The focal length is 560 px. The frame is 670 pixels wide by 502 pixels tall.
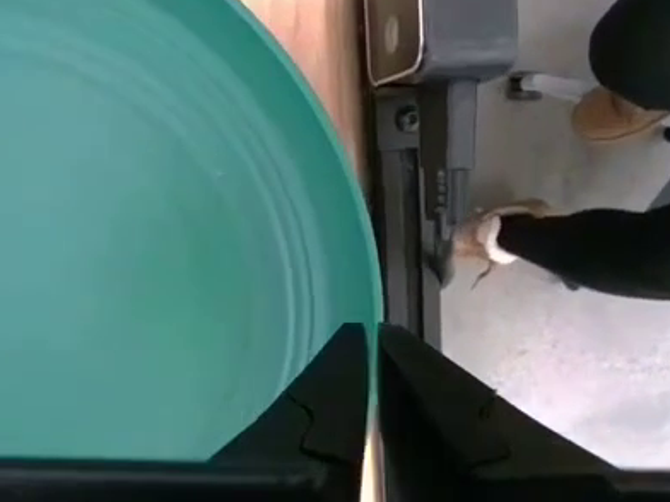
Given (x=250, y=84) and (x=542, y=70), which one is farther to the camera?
(x=542, y=70)

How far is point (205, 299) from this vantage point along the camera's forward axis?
192 millimetres

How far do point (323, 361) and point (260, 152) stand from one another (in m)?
0.102

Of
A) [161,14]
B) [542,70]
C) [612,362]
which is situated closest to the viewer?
[161,14]

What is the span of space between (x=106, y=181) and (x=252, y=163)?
50 mm

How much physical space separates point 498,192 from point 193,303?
0.957 metres

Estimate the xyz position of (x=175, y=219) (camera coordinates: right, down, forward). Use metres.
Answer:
(-0.055, -0.011, 0.186)

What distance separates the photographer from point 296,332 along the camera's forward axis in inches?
7.38

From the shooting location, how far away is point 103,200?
0.182 metres

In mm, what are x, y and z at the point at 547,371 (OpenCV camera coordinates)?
(443, 252, 1182)

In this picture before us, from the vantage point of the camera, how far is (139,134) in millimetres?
177

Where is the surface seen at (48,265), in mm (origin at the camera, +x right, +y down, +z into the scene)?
(-98, 5, 183)

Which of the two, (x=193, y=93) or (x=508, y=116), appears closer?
(x=193, y=93)

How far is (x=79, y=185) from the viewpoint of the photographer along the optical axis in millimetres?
180

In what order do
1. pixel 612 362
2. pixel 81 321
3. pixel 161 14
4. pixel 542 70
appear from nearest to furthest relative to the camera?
1. pixel 161 14
2. pixel 81 321
3. pixel 542 70
4. pixel 612 362

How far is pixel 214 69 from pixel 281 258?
6.4 cm

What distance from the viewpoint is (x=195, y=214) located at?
0.186 metres

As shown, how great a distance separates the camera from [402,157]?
0.202m

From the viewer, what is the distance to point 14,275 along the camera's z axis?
18.2 centimetres

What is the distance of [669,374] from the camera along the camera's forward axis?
1.228 metres

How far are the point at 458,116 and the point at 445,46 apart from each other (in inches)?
0.80

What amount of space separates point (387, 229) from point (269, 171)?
5.4 centimetres

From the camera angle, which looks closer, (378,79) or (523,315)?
(378,79)
